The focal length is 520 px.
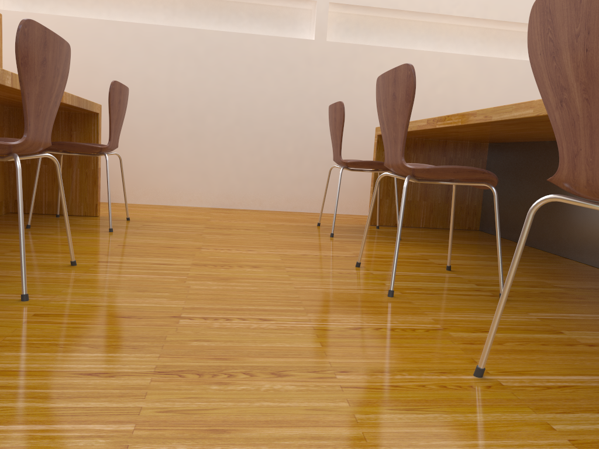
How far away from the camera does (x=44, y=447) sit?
679 millimetres

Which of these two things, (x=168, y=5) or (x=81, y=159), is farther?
(x=168, y=5)

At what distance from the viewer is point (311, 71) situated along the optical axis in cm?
363

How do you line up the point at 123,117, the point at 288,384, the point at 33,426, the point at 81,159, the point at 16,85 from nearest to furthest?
1. the point at 33,426
2. the point at 288,384
3. the point at 16,85
4. the point at 123,117
5. the point at 81,159

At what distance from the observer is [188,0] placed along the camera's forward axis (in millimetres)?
3671

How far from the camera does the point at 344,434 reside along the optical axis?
758mm

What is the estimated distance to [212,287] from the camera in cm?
152

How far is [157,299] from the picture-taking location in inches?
54.1

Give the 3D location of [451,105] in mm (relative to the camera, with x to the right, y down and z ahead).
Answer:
(1115, -871, 3796)

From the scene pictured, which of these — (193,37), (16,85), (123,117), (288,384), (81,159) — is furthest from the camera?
(193,37)

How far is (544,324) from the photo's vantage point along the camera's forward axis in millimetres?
1370

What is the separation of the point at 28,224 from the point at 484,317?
6.46 feet

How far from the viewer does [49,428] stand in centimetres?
72

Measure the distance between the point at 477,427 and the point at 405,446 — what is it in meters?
0.14

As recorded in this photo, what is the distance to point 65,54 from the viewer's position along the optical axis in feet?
4.91

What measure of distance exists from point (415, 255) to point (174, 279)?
1.13 metres

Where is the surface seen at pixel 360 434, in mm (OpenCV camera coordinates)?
(89, 308, 762)

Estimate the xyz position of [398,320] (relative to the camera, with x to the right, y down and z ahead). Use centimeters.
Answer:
(25, 24, 133)

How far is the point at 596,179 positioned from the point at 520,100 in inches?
135

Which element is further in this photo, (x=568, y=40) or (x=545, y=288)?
(x=545, y=288)

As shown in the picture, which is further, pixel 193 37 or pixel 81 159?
pixel 193 37

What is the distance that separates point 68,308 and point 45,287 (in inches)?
8.6

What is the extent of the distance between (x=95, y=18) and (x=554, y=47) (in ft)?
11.6
